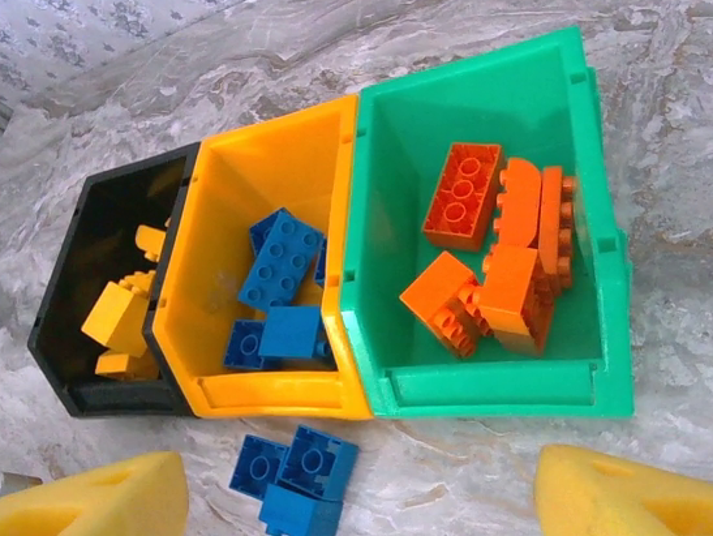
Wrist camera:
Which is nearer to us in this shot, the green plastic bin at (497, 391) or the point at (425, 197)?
The closer one is the green plastic bin at (497, 391).
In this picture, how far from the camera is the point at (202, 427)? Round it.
The camera is 35 cm from the point at (202, 427).
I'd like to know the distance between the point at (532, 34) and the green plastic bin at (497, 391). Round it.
Just about 27 cm.
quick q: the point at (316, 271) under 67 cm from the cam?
yep
